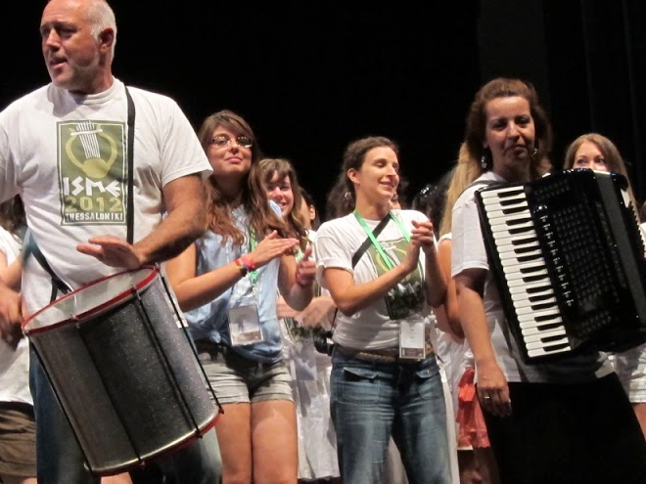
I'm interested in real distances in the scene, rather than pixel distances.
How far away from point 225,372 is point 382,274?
26.5 inches

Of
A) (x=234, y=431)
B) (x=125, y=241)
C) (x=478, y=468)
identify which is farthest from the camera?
(x=478, y=468)

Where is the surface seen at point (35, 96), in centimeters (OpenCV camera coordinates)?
(-77, -39, 427)

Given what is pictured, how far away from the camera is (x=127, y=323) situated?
3.91 meters

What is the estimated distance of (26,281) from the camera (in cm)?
417

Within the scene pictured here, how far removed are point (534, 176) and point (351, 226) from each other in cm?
109

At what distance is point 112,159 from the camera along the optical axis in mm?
4176

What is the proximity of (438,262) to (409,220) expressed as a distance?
0.41 metres

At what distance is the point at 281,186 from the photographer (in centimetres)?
629

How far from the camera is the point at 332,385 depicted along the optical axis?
5510 millimetres

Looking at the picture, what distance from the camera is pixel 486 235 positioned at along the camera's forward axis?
445 cm

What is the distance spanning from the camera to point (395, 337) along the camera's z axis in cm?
539

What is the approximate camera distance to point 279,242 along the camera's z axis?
506 cm

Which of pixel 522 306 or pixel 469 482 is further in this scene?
pixel 469 482

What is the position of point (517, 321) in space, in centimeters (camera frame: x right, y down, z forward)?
(53, 21, 439)

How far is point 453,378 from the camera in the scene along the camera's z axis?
6.54 m

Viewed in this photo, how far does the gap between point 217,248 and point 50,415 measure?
146cm

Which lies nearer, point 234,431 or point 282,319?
point 234,431

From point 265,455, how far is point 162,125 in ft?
4.81

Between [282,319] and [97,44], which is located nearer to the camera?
[97,44]

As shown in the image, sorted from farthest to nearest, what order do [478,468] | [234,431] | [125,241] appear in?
[478,468], [234,431], [125,241]

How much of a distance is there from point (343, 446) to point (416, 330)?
1.51 ft

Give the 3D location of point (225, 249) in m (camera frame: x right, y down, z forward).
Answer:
(-0.33, 0.03, 5.42)
